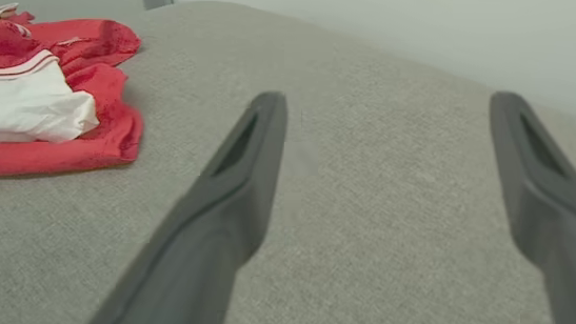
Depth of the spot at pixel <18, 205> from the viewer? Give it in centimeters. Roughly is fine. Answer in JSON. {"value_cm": 36}
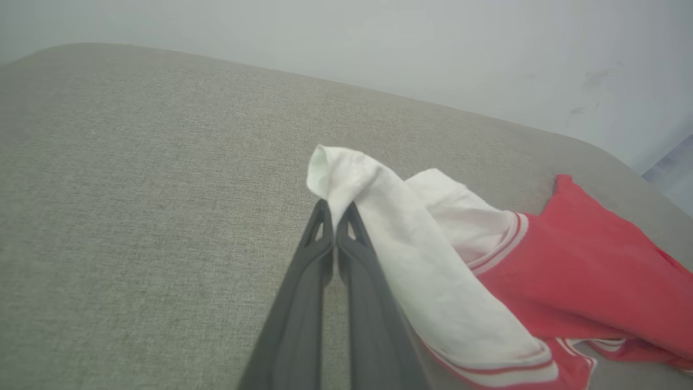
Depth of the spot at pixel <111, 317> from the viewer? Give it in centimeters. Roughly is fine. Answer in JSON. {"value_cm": 14}
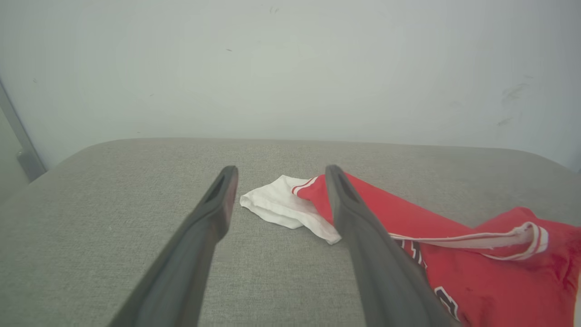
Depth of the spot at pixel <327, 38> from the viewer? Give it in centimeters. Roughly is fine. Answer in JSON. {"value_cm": 54}
